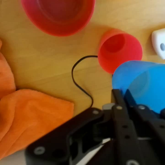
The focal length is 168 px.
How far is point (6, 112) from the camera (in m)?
0.36
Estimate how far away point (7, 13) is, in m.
0.33
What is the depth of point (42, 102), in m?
0.41
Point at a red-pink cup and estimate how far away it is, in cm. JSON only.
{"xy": [120, 52], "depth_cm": 36.3}
